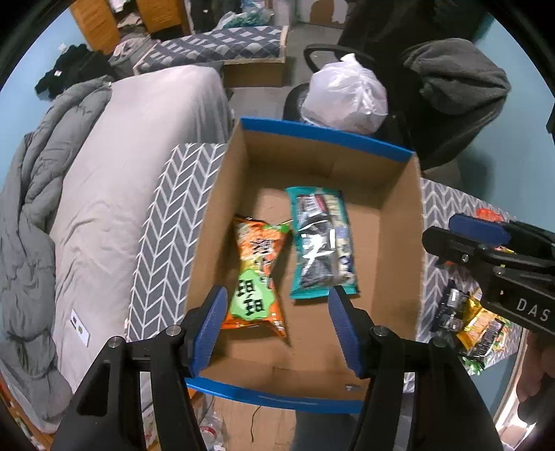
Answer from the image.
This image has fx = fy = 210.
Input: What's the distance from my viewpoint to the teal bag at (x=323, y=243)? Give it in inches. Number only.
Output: 10.4
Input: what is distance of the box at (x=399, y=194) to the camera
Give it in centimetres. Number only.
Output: 24.5
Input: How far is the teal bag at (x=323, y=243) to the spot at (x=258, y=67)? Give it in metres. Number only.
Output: 1.381
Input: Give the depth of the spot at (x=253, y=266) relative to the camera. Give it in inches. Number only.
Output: 9.2
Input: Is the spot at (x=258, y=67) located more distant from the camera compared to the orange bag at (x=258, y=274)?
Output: yep
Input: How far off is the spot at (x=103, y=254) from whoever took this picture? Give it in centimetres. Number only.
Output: 55.4
